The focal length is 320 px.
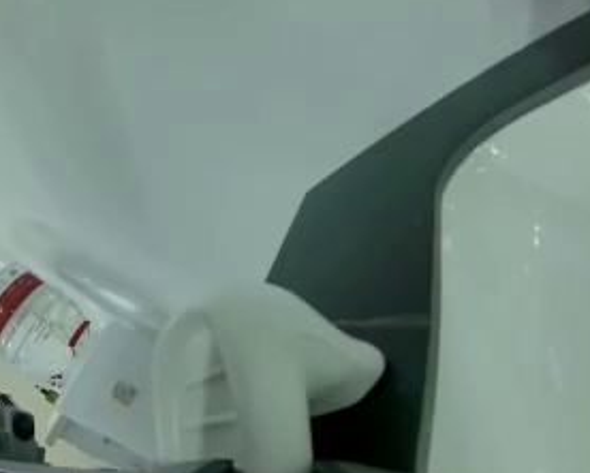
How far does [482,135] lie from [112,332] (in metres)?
0.885

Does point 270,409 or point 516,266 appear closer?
point 270,409

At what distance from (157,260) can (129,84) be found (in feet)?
1.171

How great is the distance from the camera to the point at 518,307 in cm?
13.7

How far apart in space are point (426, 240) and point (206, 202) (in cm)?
37.4

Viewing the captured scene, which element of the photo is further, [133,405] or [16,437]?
[133,405]

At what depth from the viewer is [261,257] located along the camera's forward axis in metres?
0.537

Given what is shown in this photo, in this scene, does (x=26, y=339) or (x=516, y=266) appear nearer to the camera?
(x=516, y=266)

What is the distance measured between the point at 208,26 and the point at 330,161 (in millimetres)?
199

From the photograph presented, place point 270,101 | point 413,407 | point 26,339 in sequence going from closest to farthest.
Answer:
point 413,407, point 270,101, point 26,339

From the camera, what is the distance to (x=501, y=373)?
0.112 m

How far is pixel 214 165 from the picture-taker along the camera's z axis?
0.436 metres

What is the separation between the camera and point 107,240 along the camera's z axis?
0.634 m

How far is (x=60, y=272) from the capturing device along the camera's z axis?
2.592 feet

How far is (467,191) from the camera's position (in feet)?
0.660

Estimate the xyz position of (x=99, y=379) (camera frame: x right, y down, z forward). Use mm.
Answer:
(-489, 343, 667)

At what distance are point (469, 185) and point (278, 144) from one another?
240mm

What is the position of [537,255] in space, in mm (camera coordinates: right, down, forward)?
(141, 6, 166)

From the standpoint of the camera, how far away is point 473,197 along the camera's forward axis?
19.7 centimetres

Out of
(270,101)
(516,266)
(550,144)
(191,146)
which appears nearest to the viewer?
(516,266)

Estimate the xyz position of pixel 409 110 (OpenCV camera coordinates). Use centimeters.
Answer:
(11.5, -13.0, 31.9)

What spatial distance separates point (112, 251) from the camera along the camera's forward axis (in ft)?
2.163

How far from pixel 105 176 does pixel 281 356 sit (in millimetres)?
530
